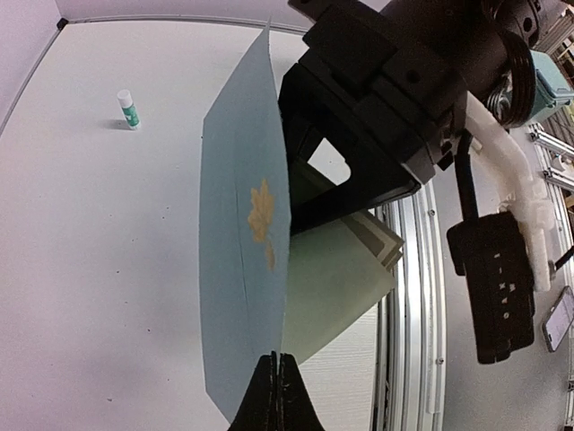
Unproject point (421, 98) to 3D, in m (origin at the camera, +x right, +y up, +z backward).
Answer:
(0.038, 0.030, -0.072)

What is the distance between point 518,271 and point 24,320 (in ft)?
1.755

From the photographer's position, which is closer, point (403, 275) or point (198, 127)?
point (403, 275)

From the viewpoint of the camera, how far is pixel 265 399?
66mm

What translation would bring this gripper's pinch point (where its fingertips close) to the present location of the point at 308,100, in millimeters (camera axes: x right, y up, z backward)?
(12, 96, -23)

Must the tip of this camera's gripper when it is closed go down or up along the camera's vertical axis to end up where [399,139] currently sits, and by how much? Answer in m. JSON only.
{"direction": "up", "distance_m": 0.072}

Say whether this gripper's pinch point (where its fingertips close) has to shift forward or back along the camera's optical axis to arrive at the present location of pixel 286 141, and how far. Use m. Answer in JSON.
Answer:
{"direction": "forward", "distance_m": 0.045}

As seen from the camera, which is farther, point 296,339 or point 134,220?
point 134,220

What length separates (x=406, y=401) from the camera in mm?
362

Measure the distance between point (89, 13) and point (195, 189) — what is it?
58.3cm

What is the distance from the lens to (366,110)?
0.084 m

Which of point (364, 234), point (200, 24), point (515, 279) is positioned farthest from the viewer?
point (200, 24)

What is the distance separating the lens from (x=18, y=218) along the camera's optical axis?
1.213 ft

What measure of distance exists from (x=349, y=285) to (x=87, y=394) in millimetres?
407

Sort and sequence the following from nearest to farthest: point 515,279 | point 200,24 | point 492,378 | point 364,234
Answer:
point 515,279
point 364,234
point 492,378
point 200,24

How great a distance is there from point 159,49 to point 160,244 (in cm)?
39.5

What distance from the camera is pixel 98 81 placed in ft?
1.567

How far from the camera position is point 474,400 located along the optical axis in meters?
0.372

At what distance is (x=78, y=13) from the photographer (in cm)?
53.7

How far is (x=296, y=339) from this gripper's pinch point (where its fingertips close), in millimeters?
42

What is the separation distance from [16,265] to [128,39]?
486 millimetres

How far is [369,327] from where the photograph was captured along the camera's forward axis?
40.5 centimetres

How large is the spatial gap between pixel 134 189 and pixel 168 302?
173 millimetres

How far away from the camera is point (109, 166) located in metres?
0.425

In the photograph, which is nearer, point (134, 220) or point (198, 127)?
point (134, 220)

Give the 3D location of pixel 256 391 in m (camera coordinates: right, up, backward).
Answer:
(-0.006, -0.047, -0.070)

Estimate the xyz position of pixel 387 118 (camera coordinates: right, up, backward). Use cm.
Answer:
(3.1, 2.6, -8.1)
